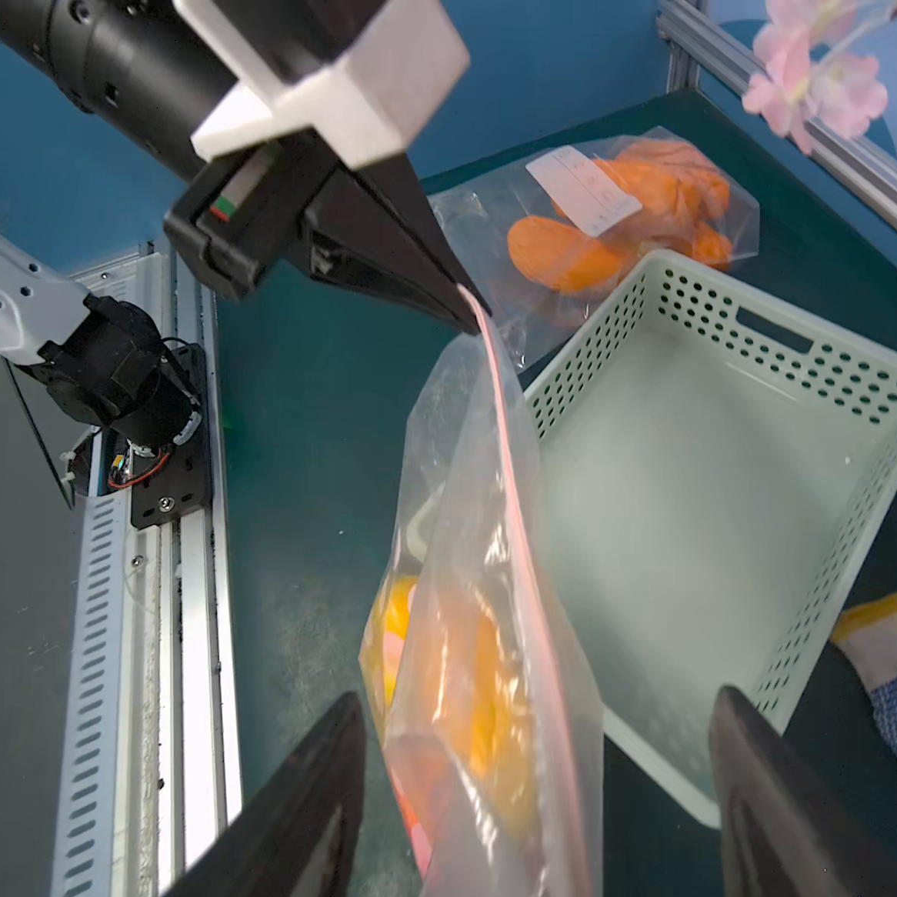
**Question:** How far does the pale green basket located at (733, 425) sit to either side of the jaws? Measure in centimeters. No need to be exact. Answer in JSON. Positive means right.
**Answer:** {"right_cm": 19}

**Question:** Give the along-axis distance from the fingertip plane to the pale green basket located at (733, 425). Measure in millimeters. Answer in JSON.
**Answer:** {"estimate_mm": 371}

